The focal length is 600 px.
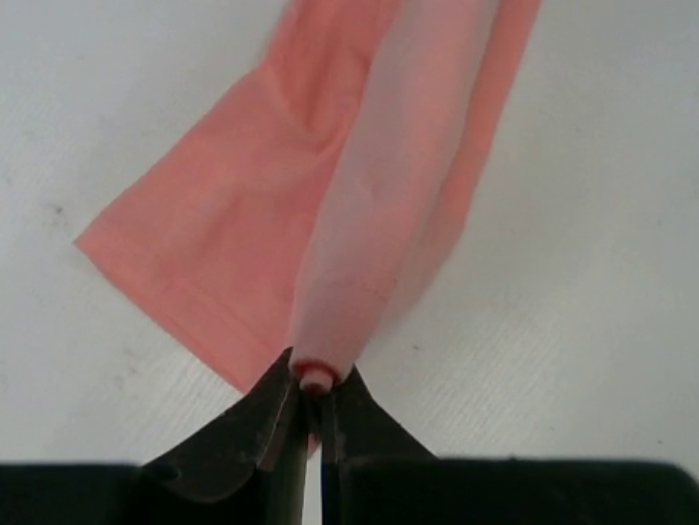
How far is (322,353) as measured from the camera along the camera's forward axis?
13.1cm

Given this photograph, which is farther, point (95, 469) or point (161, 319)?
point (161, 319)

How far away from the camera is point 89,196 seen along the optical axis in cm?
35.5

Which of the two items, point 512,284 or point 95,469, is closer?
point 95,469

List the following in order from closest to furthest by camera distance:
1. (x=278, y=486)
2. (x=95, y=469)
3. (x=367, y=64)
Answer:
(x=95, y=469) < (x=278, y=486) < (x=367, y=64)

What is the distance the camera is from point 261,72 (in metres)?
0.358

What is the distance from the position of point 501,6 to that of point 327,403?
0.321 m

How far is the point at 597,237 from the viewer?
359 mm

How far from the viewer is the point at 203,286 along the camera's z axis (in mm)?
353

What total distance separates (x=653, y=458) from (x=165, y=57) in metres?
0.379

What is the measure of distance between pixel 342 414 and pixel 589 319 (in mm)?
296

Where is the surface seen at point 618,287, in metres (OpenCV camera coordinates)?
(0.161, 0.015, 0.357)

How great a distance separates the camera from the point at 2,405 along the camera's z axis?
34.7cm

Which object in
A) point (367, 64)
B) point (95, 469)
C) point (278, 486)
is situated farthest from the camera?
point (367, 64)

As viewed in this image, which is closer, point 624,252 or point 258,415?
point 258,415

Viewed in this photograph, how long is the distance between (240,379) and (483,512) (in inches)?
13.05

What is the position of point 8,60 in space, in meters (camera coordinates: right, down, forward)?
(-0.205, -0.121, 0.359)

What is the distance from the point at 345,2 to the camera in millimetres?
352

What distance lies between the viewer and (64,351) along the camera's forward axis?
35.0 cm

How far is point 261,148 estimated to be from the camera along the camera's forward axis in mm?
355

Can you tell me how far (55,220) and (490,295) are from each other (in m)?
0.263

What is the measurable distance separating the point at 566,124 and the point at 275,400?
12.35 inches

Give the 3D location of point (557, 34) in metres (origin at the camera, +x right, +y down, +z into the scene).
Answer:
(0.125, -0.137, 0.365)
